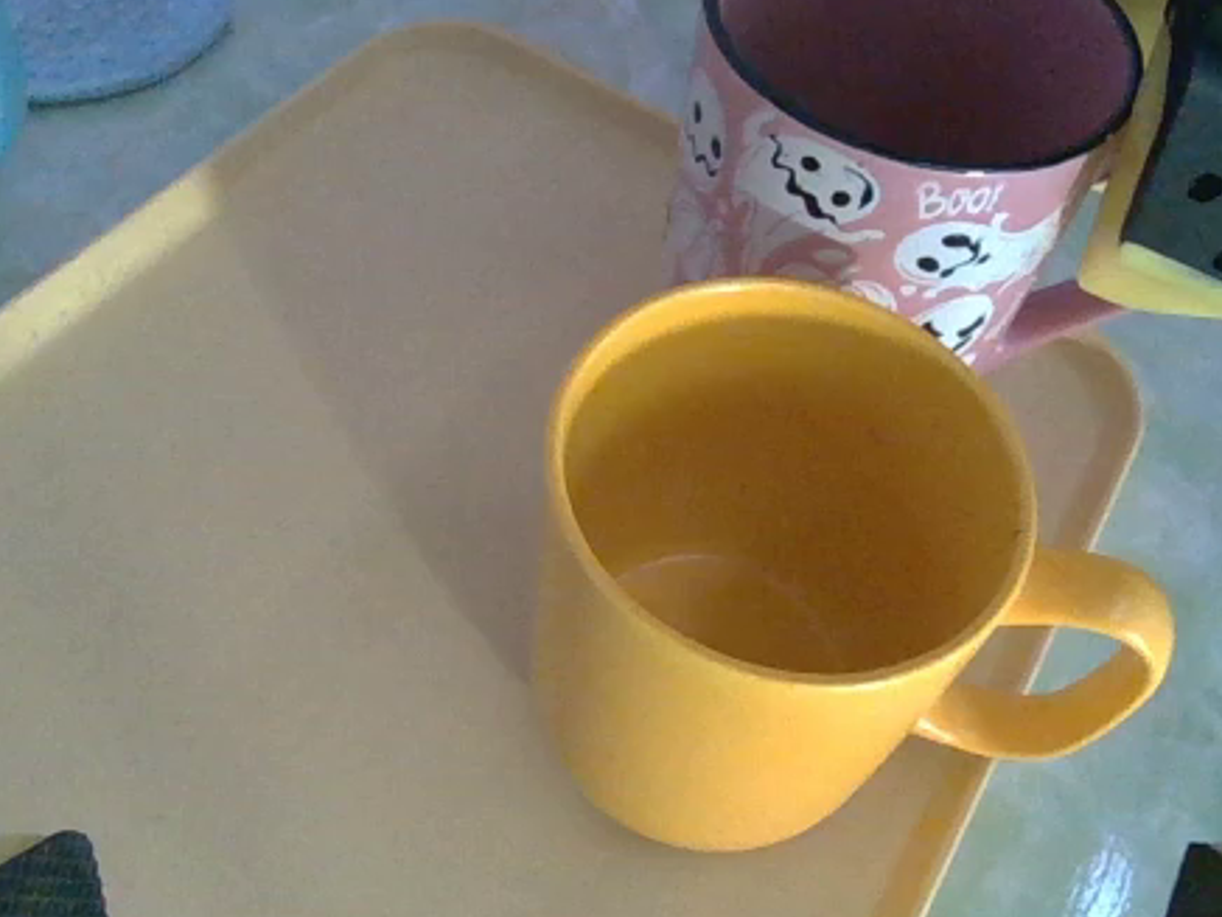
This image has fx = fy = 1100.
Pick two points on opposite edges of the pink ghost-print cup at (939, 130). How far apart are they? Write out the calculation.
Physical span: about 7.7 cm
Edges: (690, 90), (1099, 157)
Span in the image = sqrt((1099 - 690)^2 + (157 - 90)^2) = 414 px
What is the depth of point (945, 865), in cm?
23.4
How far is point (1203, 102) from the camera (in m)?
0.17
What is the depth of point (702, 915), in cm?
23.2
